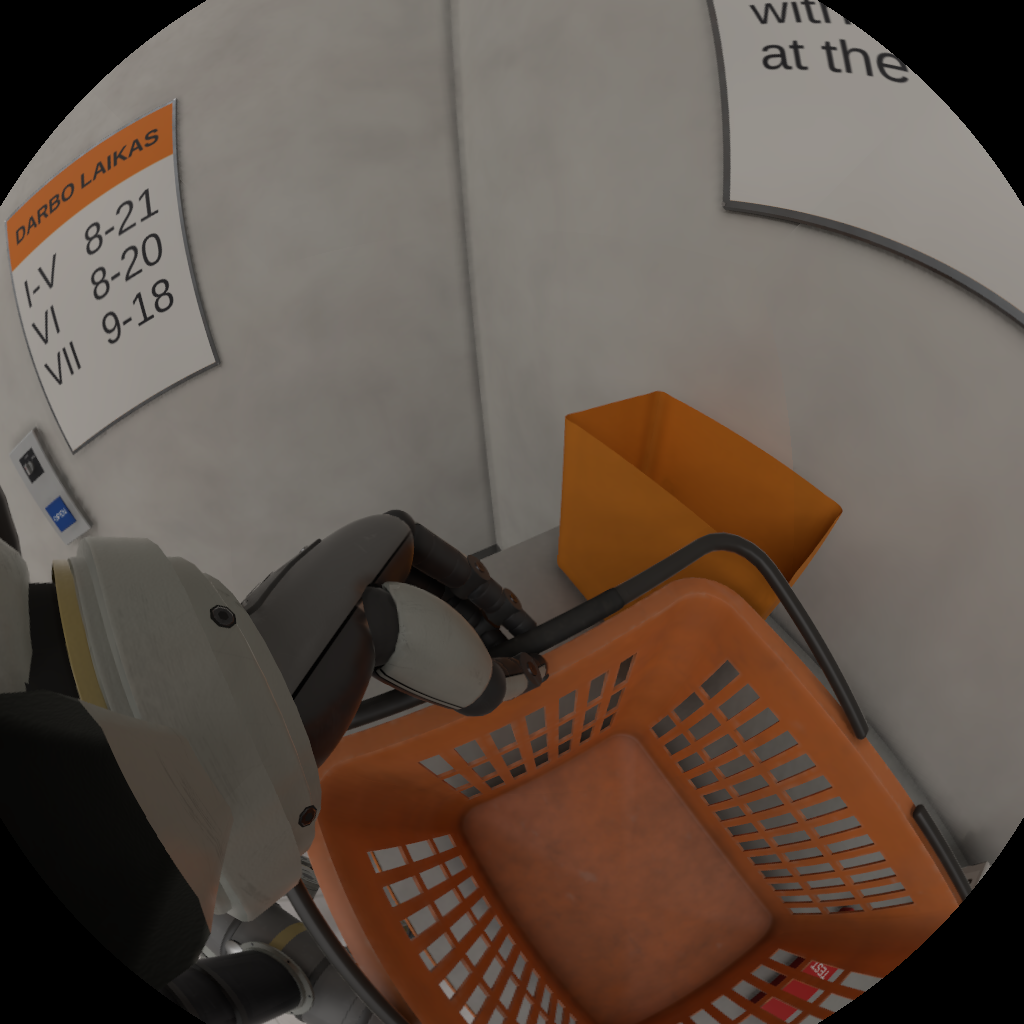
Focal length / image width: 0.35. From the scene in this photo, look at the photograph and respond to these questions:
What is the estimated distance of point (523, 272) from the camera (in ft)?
2.17

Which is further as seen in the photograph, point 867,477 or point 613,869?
point 867,477

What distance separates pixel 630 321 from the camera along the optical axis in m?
0.48

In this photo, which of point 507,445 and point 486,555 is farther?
point 486,555

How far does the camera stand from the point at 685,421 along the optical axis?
40.1 centimetres

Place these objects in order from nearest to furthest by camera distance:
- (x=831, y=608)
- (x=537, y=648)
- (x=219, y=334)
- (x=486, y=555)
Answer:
(x=537, y=648) < (x=831, y=608) < (x=219, y=334) < (x=486, y=555)

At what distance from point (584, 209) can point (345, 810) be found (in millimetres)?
761

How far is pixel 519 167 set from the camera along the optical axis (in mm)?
493

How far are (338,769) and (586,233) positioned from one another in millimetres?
713

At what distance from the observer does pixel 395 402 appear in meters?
1.02

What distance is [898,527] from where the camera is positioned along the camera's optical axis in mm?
220

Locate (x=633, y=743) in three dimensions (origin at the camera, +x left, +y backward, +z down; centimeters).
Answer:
(-13.4, -32.4, 25.5)

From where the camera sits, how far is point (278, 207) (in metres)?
0.52

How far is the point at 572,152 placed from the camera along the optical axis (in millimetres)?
377

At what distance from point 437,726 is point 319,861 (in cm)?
10.4

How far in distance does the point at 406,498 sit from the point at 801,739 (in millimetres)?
1263

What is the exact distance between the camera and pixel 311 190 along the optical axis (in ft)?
1.74

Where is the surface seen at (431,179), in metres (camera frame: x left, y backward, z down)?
(0.214, -0.649, -0.885)

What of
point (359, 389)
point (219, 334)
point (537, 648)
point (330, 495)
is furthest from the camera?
point (330, 495)

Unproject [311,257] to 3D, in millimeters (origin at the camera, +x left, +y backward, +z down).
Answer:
(507, -648, -643)

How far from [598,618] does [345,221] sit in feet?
3.37

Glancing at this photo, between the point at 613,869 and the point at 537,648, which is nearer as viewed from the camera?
the point at 537,648

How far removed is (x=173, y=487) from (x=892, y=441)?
152.0 centimetres
